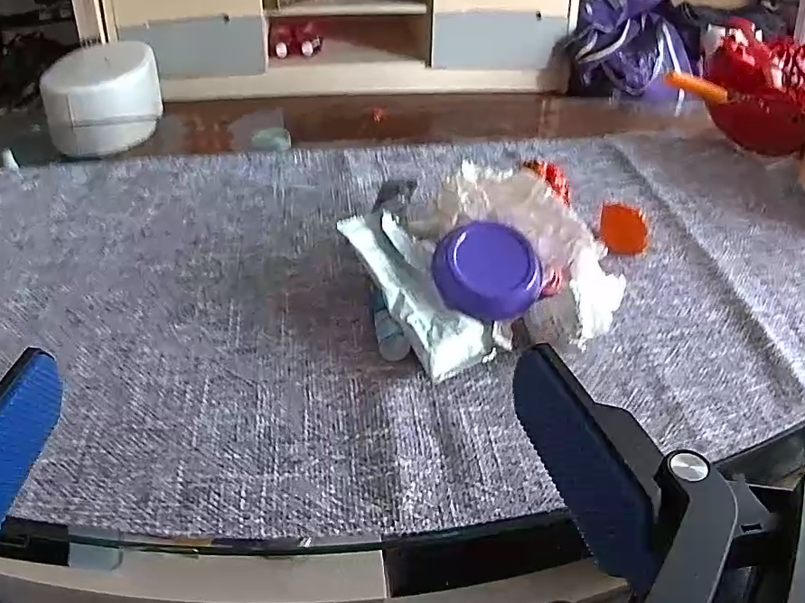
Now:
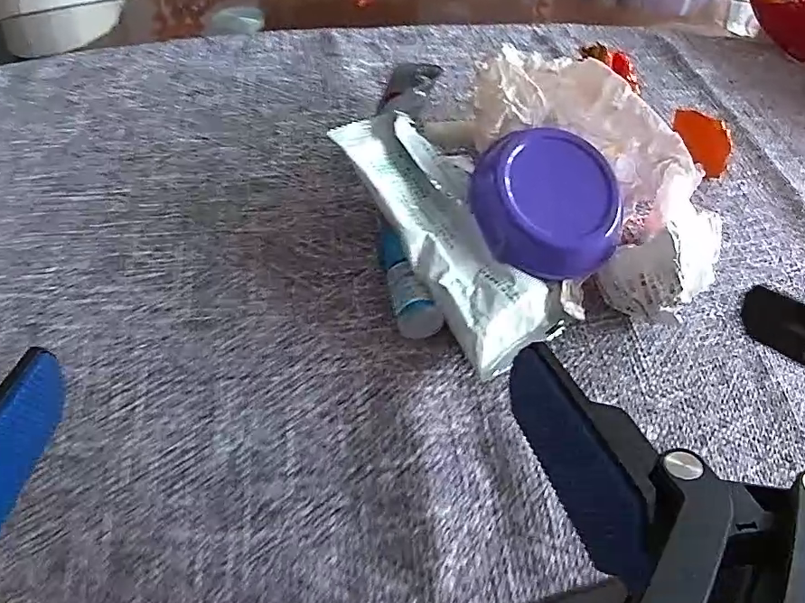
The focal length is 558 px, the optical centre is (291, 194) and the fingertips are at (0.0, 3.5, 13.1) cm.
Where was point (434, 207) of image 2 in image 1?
[406, 274]
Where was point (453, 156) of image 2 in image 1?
[423, 241]
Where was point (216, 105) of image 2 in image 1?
[256, 206]
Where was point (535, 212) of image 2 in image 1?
[474, 276]
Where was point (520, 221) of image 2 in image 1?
[463, 282]
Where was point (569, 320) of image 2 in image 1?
[499, 349]
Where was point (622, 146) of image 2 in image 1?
[541, 231]
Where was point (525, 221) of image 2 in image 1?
[467, 282]
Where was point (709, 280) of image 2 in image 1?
[607, 323]
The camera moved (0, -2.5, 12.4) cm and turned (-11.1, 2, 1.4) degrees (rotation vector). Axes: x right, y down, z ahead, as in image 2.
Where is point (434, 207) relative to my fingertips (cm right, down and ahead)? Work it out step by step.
Match in image 1: (406, 274)
Lens distortion: small
With the camera's turn undone = (406, 274) rotated by (11.1, -2, -1.4) degrees = (385, 163)
Shift in x = 385 - 434 = -49 px
Pixels from centre = 385 - 291 = 94 px
Depth = (focal length * move right - pixels from centre * move ahead) / shift = (558 * 0 - 94 * 12.4) / (-49) = (0 - 1165.6) / (-49) = -1165.6 / (-49) = 23.8 cm
Right of the camera = (x - centre x) * depth / focal length = (434 - 291) * 23.8 / 558 = 6.1 cm
Down from the camera = (y - centre y) * depth / focal length = (207 - 194) * 23.8 / 558 = 0.6 cm
From the fingertips = (right, down, depth) - fingertips = (6.1, 0.6, 23.8) - (0.0, 3.5, 13.1) = (6.1, -2.9, 10.7) cm
If I closed now, would that point be between the fingertips? no
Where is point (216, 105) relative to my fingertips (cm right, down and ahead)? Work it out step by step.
Match in image 1: (256, 206)
Lens distortion: small
With the camera's turn undone = (256, 206) rotated by (11.1, -2, -1.4) degrees = (235, 98)
Shift in x = 235 - 216 = 19 px
Pixels from centre = 235 - 291 = -56 px
Depth = (focal length * move right - pixels from centre * move ahead) / shift = (558 * 0 - (-56) * 12.4) / 19 = (0 - (-694.4)) / 19 = 694.4 / 19 = 36.5 cm
Right of the camera ~ -5.0 cm
Down from the camera ~ -6.0 cm
From the fingertips = (right, down, depth) - fingertips = (-5.0, -6.0, 36.5) - (0.0, 3.5, 13.1) = (-5.0, -9.5, 23.4) cm
If I closed now, would that point be between the fingertips? no
